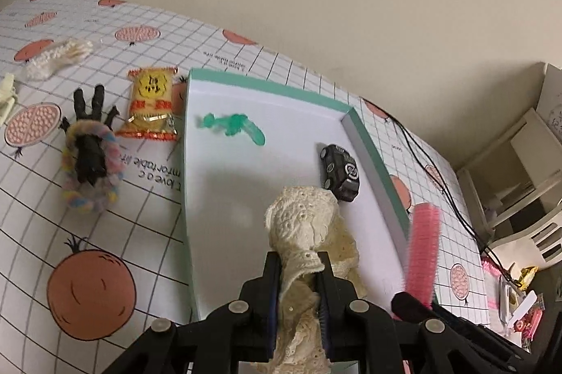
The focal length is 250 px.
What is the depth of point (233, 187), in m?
0.210
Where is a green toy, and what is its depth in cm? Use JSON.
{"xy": [233, 124], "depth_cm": 22.8}
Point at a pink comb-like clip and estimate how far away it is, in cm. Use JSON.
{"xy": [425, 234], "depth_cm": 17.5}
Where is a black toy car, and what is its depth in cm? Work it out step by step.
Pixel: (341, 173)
Endpoints: (325, 174), (358, 171)
Size in the image = √((358 − 325)² + (174 − 171)²) = 33 px
Actual size ≈ 3.5 cm
Distance from the camera = focal length × actual size ÷ size in the image = 250 × 3.5 ÷ 33 = 26.5 cm
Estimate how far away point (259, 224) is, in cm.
20.3
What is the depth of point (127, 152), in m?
0.177
